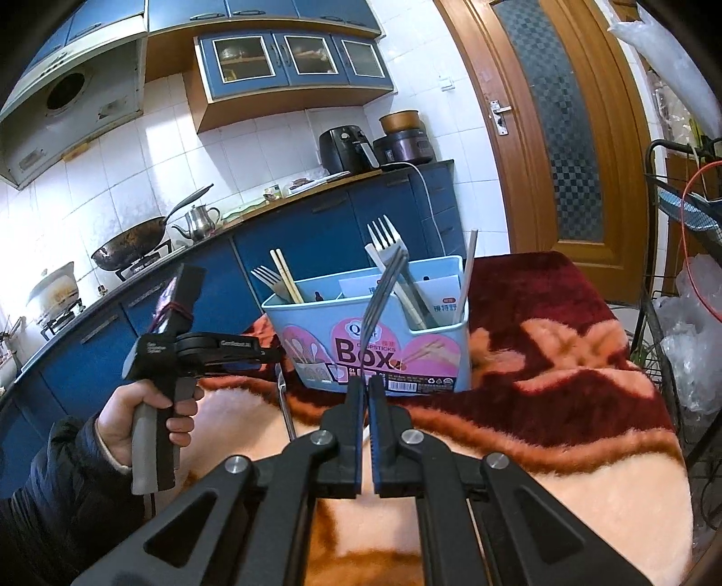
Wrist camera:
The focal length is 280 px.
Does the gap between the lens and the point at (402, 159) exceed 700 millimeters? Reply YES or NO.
YES.
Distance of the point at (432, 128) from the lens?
1281 millimeters.
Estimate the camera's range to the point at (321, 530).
148 millimeters.
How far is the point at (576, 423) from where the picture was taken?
150 millimeters.
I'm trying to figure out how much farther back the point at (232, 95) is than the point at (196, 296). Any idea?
514 millimeters.
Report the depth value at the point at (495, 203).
1293 millimeters.
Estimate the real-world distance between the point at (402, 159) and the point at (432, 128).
316 millimeters.
